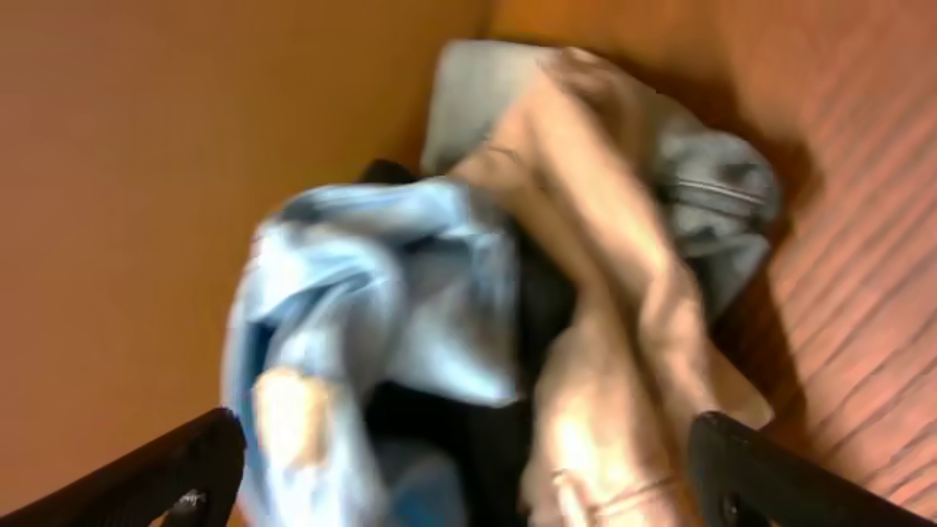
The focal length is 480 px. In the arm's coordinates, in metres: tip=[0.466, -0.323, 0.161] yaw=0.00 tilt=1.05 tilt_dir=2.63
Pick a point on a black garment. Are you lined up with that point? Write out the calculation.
Black garment: pixel (483, 434)
Spot straight below the gripper: (804, 357)
Gap right in the image: about -0.074 m
Gap up in the image: about -0.032 m
Image right, in the arm's axes = (cos(yaw), sin(yaw)) = (cos(0.00), sin(0.00)) = (1.000, 0.000)
Image up, in the arm's axes = (-sin(yaw), cos(yaw)) = (0.000, 1.000)
Move = gap right * image right + gap up * image up = -0.074 * (1.000, 0.000) + (-0.032) * (0.000, 1.000) = (-0.074, -0.032) m
New position = tip + move = (0.466, -0.323) + (-0.074, -0.032) = (0.392, -0.355) m
Distance to move = sqrt((-0.074)^2 + (-0.032)^2) = 0.081 m
Lined up (within 0.02 m)? 0.081 >= 0.02, so no
